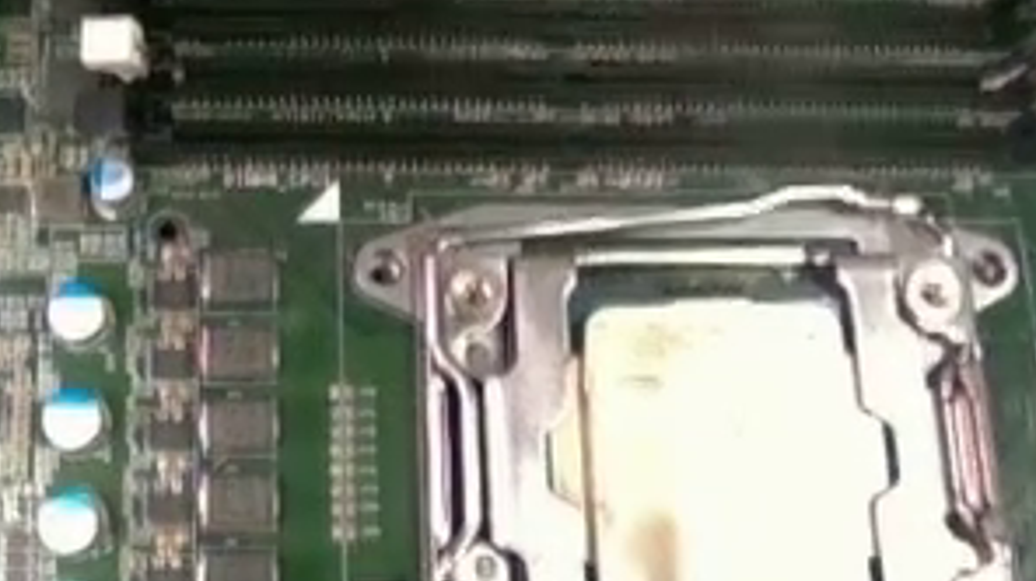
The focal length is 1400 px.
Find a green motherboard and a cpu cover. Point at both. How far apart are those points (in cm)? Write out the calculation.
Green motherboard: pixel (271, 421), depth ≈ 19.5 cm
Cpu cover: pixel (484, 421), depth ≈ 19.9 cm
Gap across the image ≈ 3.0 cm
Depth gap = 19.9 − 19.5 = 0.4 cm
Straight-line distance = √(gap across the image² + depth gap²) = √(3.0² + 0.4²) = 3.0 cm
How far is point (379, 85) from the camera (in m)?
0.22
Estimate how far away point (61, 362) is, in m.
0.20
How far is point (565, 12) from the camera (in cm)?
22.2
